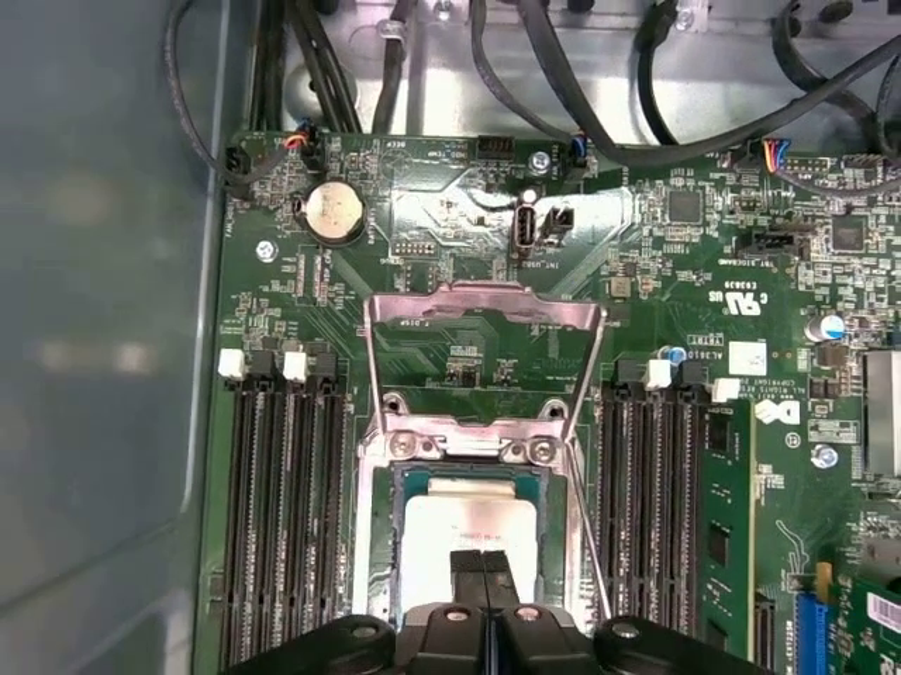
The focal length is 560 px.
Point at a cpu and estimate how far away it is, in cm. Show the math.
Position in the image: (465, 525)
Endpoints: (400, 544), (537, 544)
Apparent size = 537 − 400 = 137 px
Real size ≈ 4.4 cm
Distance from the camera = focal length × real size ÷ apparent size = 560 × 4.4 ÷ 137 = 18.0 cm
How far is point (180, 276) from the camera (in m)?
0.174
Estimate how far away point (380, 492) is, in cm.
18.7
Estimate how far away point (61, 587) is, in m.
0.125
